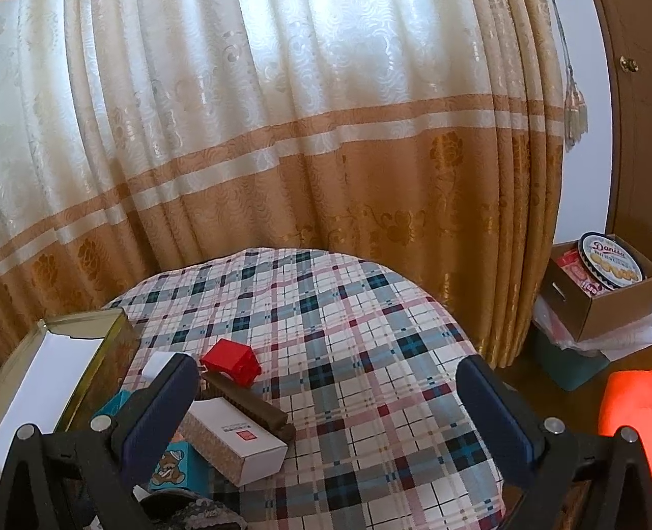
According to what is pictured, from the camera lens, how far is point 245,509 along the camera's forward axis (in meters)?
0.16

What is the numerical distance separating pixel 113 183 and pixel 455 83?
0.68 meters

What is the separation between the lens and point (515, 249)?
23.84 inches

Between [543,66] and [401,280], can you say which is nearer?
[401,280]

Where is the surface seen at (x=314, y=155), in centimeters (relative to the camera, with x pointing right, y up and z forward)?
(-1.9, 18.1, 49.6)

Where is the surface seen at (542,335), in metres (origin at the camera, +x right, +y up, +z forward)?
(0.629, -0.205, 0.734)

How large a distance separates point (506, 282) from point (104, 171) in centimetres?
86.9

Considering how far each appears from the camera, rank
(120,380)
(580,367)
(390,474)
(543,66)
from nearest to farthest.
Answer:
1. (390,474)
2. (120,380)
3. (543,66)
4. (580,367)

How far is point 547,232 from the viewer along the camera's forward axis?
59.8cm

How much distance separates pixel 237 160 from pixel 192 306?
0.24 meters

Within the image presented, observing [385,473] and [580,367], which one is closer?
[385,473]

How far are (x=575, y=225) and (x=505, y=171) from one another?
1.568 feet

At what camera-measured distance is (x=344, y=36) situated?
0.46m

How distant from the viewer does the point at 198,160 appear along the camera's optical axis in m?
0.47

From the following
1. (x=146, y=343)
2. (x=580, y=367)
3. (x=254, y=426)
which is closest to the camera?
(x=254, y=426)

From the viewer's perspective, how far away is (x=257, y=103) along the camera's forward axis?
41.5 centimetres

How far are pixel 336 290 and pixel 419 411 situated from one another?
0.605 feet

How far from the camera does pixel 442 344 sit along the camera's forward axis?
247 mm

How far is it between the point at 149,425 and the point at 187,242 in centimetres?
51.7

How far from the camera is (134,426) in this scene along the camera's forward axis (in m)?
0.06

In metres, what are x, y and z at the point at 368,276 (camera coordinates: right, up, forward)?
(0.050, -0.014, 0.364)

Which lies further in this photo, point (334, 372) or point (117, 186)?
point (117, 186)

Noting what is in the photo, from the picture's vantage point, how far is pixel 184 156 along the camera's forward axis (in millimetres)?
456
